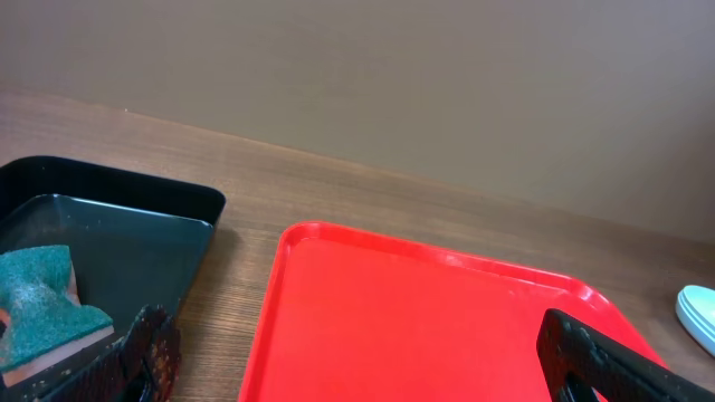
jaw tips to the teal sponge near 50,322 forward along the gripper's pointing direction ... 0.088 metres
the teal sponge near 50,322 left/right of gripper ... left
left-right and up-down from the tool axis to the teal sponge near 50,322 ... 0.181 metres left / 0.085 metres down
